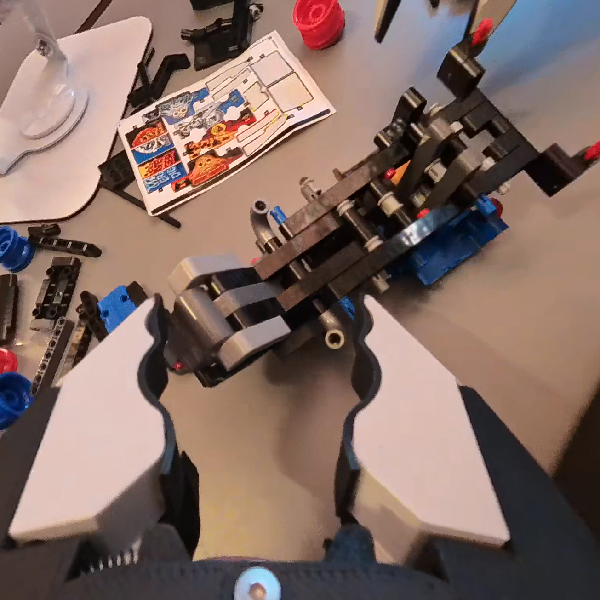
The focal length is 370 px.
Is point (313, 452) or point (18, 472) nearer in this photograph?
point (18, 472)

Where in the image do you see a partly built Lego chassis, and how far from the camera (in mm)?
(368,238), 160 mm

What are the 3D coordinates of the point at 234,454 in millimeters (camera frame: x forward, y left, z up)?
(181, 34, -80)

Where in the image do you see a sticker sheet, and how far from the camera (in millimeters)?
[225, 147], 274 millimeters

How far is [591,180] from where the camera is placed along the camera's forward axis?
20.3 centimetres

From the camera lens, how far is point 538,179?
0.548ft

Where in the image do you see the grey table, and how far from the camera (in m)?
(297, 420), 0.182 m

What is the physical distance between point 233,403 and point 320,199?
11.2 centimetres

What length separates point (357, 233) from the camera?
16.2cm

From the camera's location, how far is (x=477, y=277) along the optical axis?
19.4cm

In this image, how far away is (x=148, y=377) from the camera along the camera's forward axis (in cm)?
9.1

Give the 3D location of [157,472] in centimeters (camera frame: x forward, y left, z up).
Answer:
(6.4, 2.7, -3.3)

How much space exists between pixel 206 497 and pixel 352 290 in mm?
126

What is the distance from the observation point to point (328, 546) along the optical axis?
0.507ft

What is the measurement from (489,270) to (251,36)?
0.880 ft

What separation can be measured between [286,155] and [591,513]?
0.237 metres

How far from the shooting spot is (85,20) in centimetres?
40.3

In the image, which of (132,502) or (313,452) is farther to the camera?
(313,452)

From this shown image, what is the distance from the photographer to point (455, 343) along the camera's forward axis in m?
0.183
